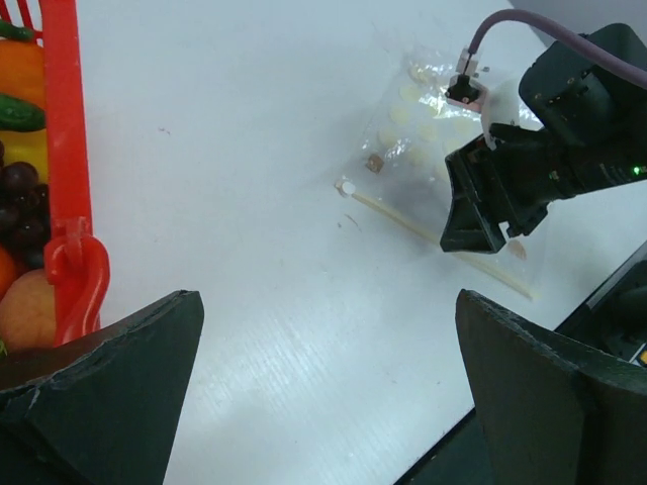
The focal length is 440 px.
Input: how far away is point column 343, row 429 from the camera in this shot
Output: 39.5cm
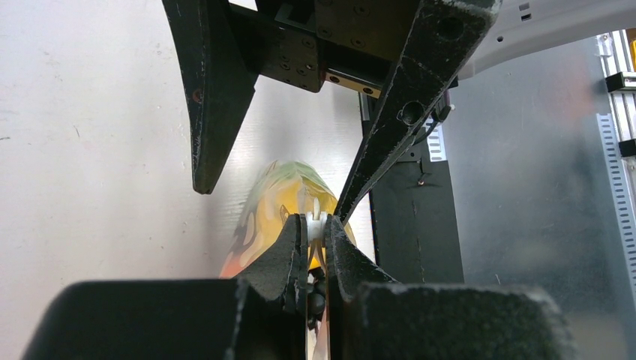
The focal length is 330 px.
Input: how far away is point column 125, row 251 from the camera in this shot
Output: 35.2cm
